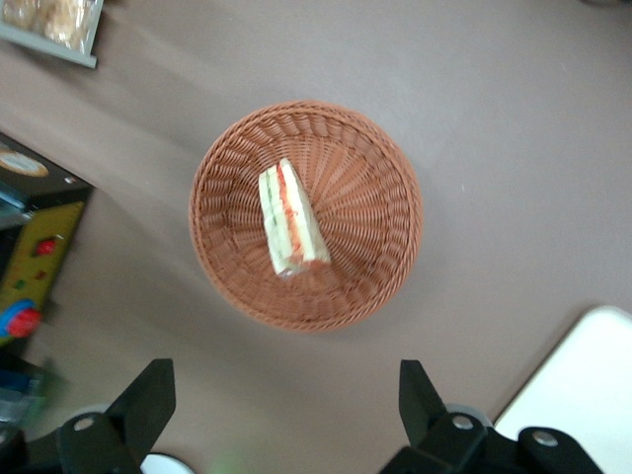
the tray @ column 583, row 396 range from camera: 564 millimetres.
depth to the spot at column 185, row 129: 516 millimetres.
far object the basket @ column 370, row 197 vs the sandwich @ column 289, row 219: The basket.
